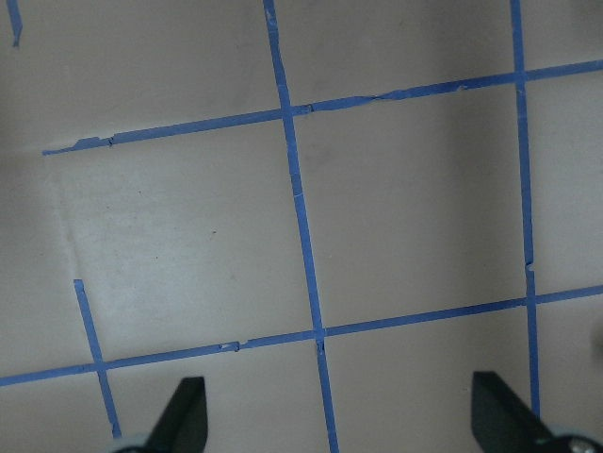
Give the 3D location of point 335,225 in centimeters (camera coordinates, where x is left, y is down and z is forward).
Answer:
(-3.6, -0.3, 47.1)

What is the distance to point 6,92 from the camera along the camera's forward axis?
43.0cm

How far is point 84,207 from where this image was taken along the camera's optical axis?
18.01 inches

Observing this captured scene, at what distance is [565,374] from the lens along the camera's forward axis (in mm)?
520

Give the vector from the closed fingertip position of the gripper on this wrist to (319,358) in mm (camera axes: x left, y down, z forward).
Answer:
(-8, 91, 343)

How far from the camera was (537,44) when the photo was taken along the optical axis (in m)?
0.44

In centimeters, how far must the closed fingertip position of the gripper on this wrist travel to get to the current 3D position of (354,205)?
32.0

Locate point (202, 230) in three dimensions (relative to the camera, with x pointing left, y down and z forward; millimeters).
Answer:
(107, 3, 467)

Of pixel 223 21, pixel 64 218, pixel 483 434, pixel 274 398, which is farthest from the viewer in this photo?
pixel 274 398

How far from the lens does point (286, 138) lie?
45.0 cm

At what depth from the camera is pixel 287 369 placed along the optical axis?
1.655ft

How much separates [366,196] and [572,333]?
11.60 inches

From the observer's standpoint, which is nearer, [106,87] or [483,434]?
[483,434]

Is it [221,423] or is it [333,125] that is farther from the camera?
[221,423]

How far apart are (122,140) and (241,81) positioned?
0.445 feet

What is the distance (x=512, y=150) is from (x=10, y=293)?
22.01 inches

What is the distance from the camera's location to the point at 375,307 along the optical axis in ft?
1.62

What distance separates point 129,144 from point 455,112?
0.34 m

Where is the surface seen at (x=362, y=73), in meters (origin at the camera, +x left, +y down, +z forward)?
(-0.060, -0.155, 0.438)

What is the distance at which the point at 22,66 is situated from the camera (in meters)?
0.43

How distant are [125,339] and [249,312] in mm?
142

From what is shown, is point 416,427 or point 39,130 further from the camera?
point 416,427

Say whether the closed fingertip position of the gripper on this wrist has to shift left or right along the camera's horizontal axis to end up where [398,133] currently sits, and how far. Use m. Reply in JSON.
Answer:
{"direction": "right", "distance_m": 0.086}

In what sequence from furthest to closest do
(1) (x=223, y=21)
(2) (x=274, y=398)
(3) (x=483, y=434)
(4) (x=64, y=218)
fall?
(2) (x=274, y=398)
(4) (x=64, y=218)
(1) (x=223, y=21)
(3) (x=483, y=434)

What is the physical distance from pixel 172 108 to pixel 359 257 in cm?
24.9

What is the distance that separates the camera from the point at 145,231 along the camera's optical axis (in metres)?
0.47

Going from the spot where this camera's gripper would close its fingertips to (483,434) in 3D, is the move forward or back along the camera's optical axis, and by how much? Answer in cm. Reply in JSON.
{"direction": "back", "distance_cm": 2.4}
